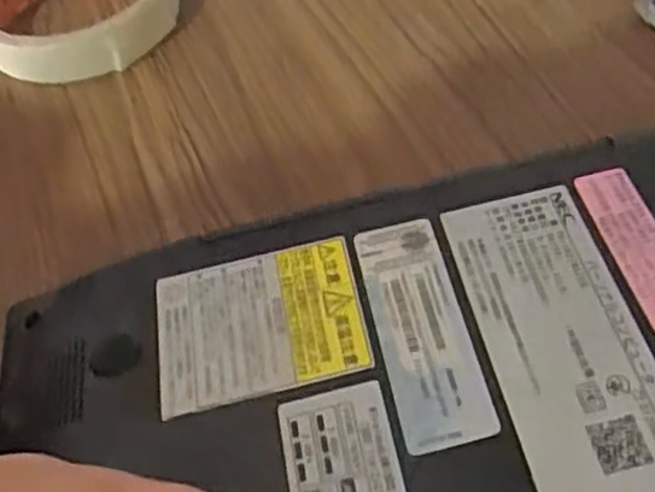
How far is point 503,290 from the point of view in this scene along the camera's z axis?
0.713ft

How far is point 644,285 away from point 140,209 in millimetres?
185

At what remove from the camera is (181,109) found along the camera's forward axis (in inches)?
13.56

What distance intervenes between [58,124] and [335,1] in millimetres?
140

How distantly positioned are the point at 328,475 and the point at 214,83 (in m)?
0.211

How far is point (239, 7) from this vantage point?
0.396m

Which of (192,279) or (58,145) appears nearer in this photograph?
(192,279)

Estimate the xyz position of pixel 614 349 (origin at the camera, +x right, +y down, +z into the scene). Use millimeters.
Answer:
(72, 26, 200)

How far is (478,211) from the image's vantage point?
0.233 m

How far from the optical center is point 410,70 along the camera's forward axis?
0.349m

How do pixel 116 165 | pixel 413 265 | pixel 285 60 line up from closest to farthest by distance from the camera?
pixel 413 265
pixel 116 165
pixel 285 60

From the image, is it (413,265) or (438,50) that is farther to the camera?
(438,50)

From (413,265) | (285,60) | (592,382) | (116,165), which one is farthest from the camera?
(285,60)

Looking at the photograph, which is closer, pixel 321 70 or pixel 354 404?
pixel 354 404

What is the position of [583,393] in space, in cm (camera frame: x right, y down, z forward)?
(6.3, 3.6, 19.5)

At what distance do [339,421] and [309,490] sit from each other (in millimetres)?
18

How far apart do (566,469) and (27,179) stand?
23.8 centimetres

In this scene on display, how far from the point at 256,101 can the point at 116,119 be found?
0.192 ft

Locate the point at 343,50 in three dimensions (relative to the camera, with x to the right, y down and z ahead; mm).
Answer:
(7, -90, 365)

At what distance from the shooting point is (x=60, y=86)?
1.197 ft

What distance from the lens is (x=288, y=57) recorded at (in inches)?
14.40

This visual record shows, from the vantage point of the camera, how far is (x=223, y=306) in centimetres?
22.9

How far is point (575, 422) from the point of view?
0.627 ft
